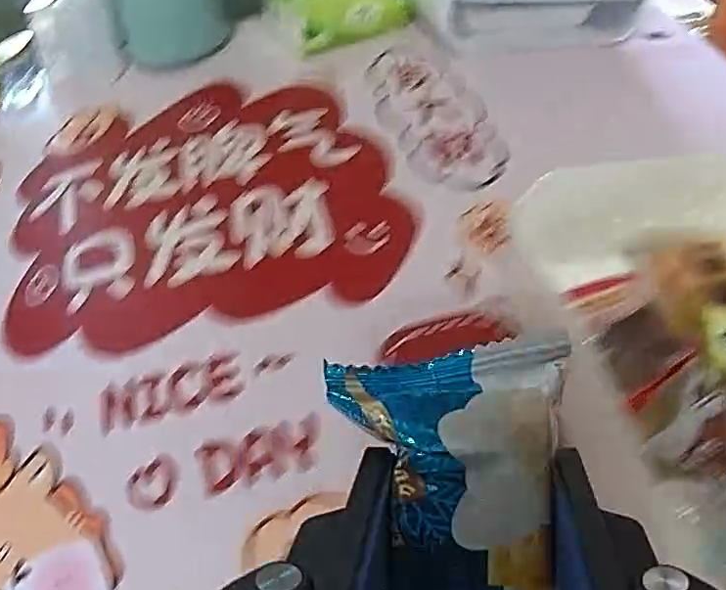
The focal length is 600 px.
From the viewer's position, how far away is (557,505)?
9.9 cm

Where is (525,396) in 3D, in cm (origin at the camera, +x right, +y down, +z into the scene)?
(3.0, 1.9, 10.7)

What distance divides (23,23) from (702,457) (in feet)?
2.449

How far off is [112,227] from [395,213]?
0.225m

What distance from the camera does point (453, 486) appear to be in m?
0.102

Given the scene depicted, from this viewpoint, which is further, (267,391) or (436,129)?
(436,129)

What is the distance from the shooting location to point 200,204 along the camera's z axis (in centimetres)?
45.7

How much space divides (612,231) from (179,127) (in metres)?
0.383

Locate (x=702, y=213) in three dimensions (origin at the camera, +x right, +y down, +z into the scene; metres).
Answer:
(0.245, -0.062, 0.387)

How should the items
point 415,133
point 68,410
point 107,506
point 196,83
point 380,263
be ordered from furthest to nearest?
point 196,83, point 415,133, point 380,263, point 68,410, point 107,506

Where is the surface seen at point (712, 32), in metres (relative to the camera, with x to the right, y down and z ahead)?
(1.326, -1.060, 1.909)

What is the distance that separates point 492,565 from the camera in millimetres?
99

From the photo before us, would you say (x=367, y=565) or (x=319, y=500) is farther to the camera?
(x=319, y=500)

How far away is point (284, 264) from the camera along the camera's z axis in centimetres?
41.6

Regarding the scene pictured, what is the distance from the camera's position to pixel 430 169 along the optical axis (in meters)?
0.473

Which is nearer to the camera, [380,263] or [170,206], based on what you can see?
[380,263]

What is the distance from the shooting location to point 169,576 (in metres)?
0.288

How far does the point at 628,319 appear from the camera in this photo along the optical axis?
312 millimetres

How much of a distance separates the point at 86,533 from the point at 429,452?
28.6cm

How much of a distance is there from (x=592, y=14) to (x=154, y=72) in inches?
18.80

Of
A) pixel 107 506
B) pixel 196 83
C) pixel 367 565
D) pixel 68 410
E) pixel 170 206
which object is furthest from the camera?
pixel 196 83

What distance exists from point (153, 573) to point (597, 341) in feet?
0.904

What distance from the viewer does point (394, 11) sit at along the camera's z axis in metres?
0.593
